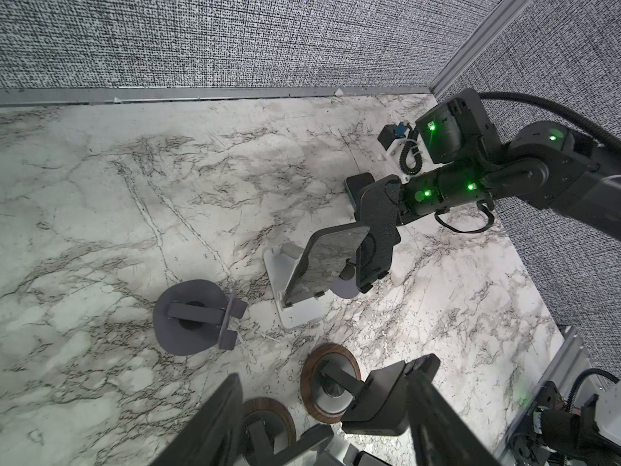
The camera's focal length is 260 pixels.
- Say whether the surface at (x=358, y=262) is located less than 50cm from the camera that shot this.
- Yes
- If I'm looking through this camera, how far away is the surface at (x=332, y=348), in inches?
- About 14.8in from the camera.
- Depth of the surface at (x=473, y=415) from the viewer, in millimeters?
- It's 437mm away.
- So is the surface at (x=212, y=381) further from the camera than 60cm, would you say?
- No
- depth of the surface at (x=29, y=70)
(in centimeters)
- I'd say 35.5cm.
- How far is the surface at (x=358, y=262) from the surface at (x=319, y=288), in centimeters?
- They're about 6.4cm apart.
